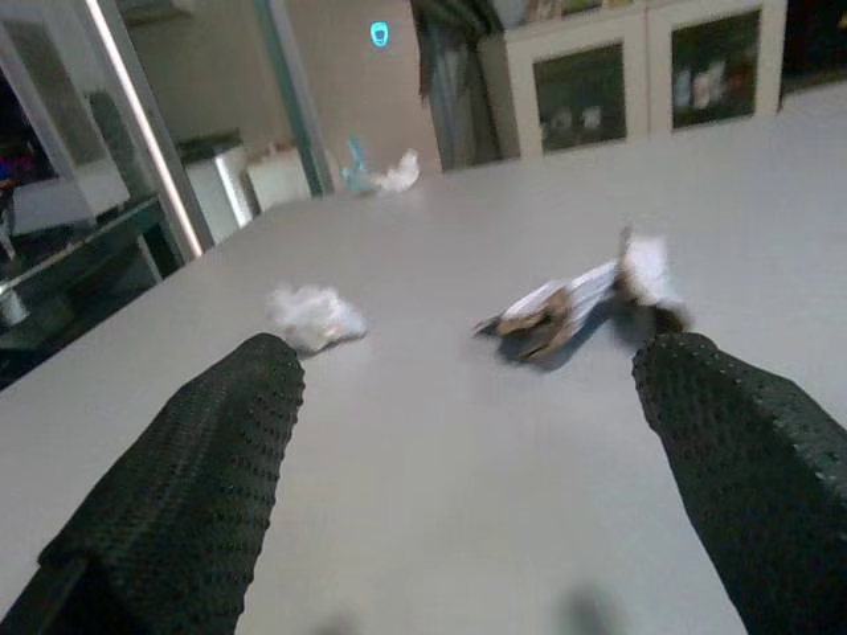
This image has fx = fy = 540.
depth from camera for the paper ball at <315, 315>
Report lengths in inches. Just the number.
14.4

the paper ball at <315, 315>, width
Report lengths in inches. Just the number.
2.5

